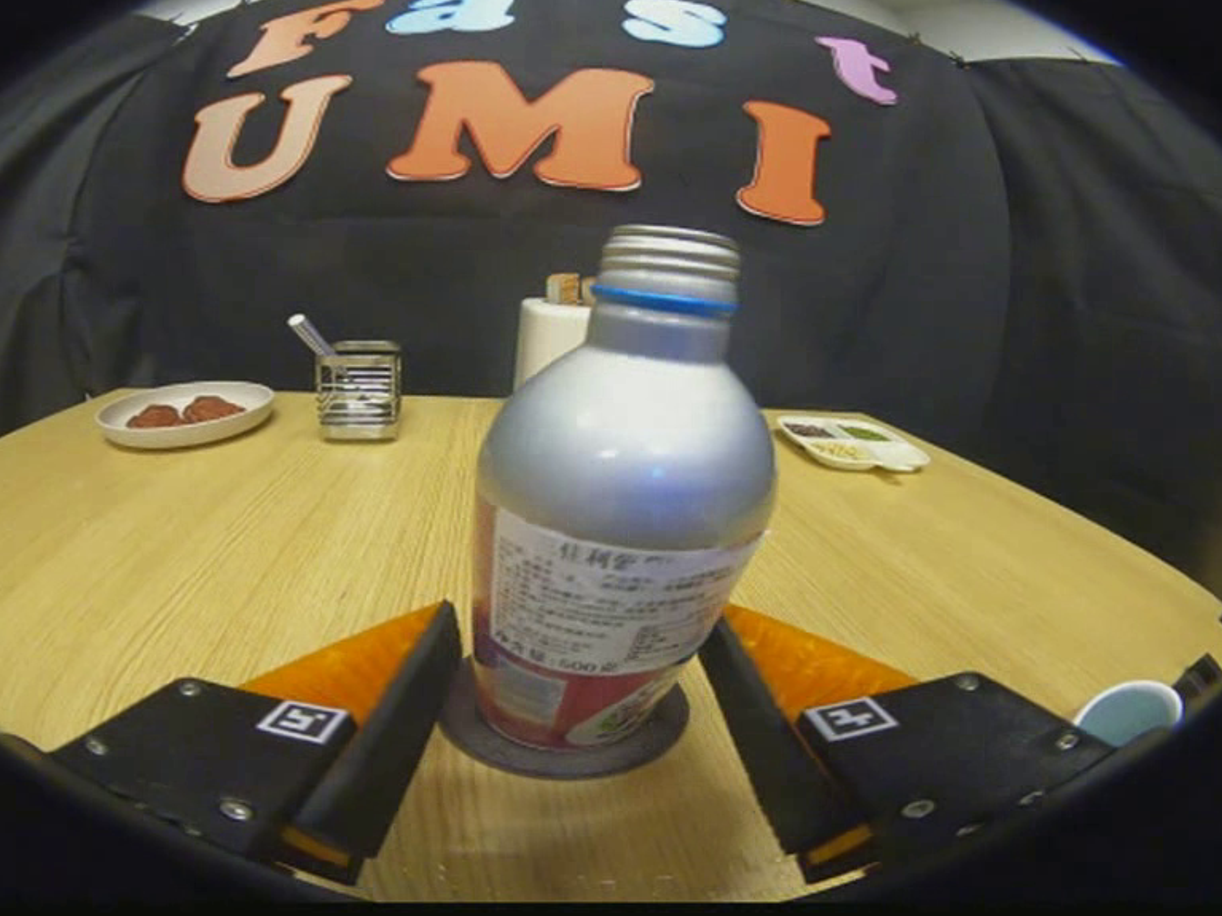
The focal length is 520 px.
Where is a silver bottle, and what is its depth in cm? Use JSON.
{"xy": [625, 450], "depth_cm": 9.1}
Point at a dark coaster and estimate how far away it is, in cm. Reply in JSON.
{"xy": [561, 768], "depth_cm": 13.1}
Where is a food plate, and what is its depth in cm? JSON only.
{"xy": [242, 394], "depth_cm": 53.0}
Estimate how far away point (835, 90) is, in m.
0.596
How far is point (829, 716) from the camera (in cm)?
7.1
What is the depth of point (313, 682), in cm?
9.4
